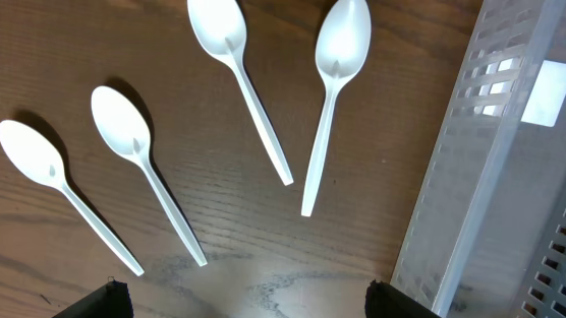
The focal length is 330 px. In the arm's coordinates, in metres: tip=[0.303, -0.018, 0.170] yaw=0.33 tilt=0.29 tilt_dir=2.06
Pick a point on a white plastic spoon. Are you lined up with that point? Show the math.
White plastic spoon: at (32, 152)
Where the gripper would land: (252, 186)
Error right in the picture: about -0.181 m
Error up in the picture: about 0.026 m
Picture right, in the arm's axes = (cos(yaw), sin(yaw)) = (cos(0.33), sin(0.33)) = (0.946, 0.324)
Picture up, in the arm's axes = (-sin(yaw), cos(yaw)) = (-0.324, 0.946)
Move = error right * picture right + error up * picture up = -0.181 * (0.946, 0.324) + 0.026 * (-0.324, 0.946) = (-0.180, -0.034) m
Target = tip + move = (0.303, -0.018) + (-0.180, -0.034) = (0.123, -0.052) m
Distance to move = sqrt((-0.180)^2 + (-0.034)^2) = 0.183 m
Lined up (within 0.02 m)? 0.183 >= 0.02, so no
